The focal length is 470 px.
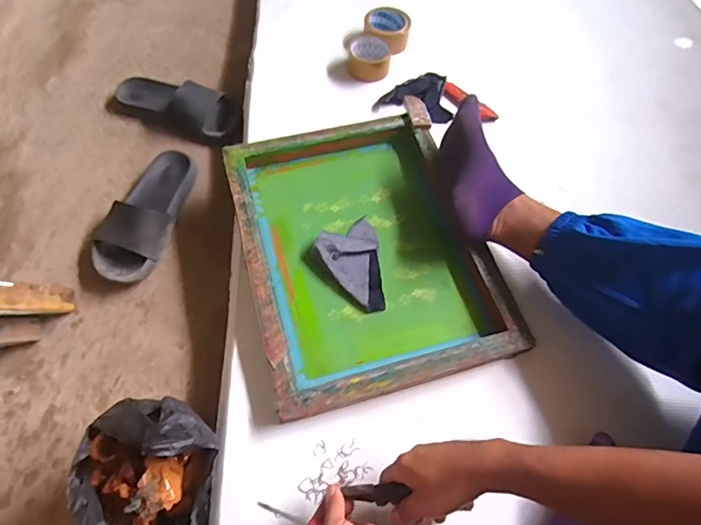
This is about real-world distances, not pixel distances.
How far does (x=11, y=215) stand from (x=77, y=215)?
4.68 inches

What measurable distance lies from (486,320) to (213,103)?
2.160 ft

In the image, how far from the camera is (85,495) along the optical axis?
50.2 centimetres

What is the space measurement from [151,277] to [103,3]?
746 mm

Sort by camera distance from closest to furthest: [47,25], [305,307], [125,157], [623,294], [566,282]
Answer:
[623,294] → [566,282] → [305,307] → [125,157] → [47,25]

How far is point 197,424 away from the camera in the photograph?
0.55 meters

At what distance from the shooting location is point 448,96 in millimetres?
888

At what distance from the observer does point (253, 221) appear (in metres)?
0.72

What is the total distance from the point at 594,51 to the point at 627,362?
0.88 meters

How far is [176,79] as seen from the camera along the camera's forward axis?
101.0 centimetres

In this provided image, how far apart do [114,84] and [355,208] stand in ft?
2.02

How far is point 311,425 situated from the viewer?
62.6 centimetres

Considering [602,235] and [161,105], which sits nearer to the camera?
[602,235]

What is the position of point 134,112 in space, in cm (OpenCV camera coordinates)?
(-42.8, -29.8, 93.5)

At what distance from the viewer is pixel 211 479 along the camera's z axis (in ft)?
1.95

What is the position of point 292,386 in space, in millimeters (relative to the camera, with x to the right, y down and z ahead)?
(-75, 161, 611)

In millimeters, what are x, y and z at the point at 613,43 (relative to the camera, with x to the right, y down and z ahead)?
(621, -517, 1112)

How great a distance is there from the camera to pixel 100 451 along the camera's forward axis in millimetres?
586

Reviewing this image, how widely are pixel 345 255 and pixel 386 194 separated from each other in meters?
0.14

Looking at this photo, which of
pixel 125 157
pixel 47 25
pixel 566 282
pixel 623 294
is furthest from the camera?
pixel 47 25

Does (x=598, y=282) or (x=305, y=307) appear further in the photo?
(x=305, y=307)

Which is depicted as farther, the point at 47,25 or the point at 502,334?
the point at 47,25

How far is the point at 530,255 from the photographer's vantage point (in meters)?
0.67
